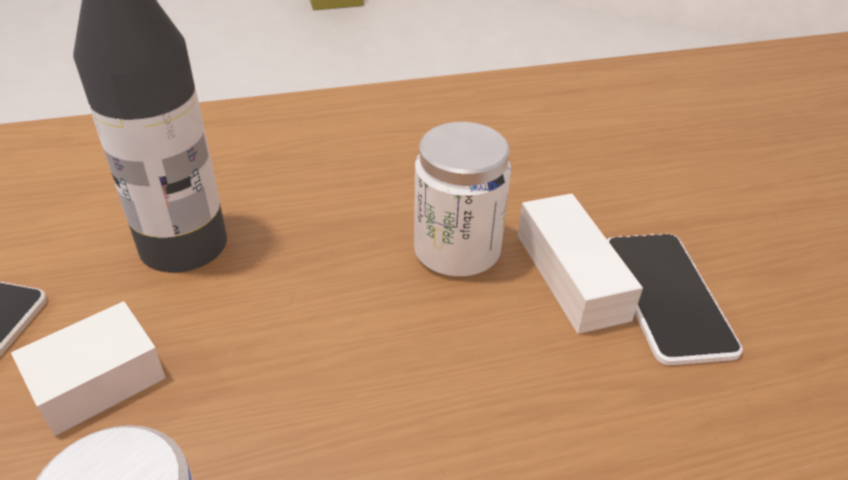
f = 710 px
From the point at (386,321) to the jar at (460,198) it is 114 mm.
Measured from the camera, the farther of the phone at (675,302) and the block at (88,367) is the phone.
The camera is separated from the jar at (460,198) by 541 mm.
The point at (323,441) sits 481 mm from the camera.
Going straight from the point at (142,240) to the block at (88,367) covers 132 mm.
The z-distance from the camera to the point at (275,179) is 700 mm.
